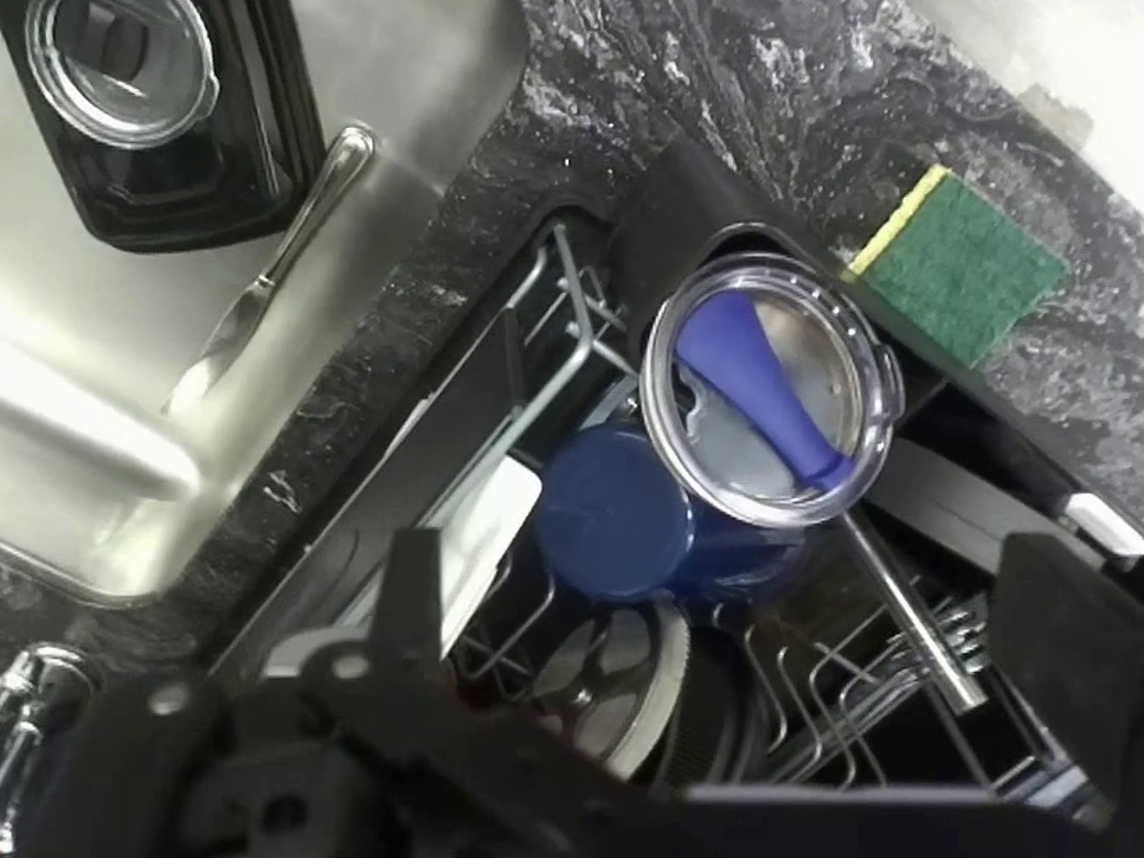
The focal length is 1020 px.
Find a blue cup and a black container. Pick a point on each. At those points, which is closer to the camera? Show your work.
Blue cup: at (637, 544), depth ~ 33.7 cm
Black container: at (198, 192), depth ~ 54.0 cm
Comparison: 33.7 < 54.0
Closer to the camera: blue cup
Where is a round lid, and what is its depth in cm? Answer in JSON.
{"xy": [111, 25], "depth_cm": 48.7}
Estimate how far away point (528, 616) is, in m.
0.442
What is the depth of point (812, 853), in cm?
8.8
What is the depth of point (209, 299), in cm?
62.7
